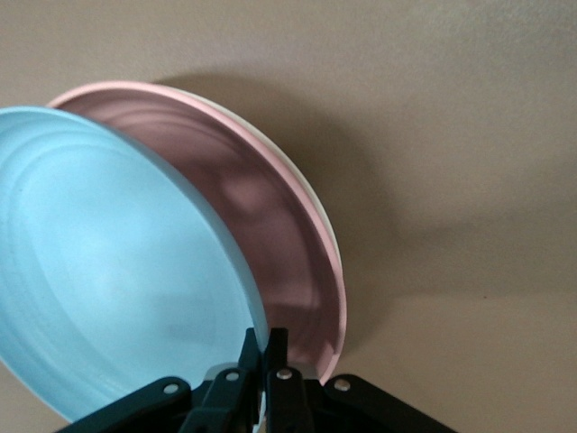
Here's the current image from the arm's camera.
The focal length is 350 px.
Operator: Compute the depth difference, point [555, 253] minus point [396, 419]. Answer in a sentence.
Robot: Point [555, 253] is 7.5 cm farther back.
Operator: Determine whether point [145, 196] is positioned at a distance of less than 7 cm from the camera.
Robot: no
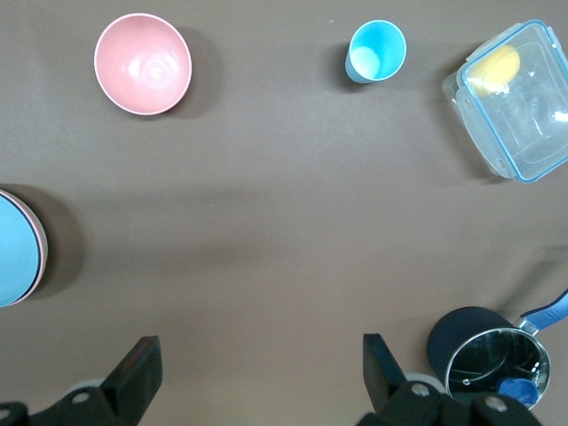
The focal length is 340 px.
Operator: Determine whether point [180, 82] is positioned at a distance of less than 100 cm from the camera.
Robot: yes
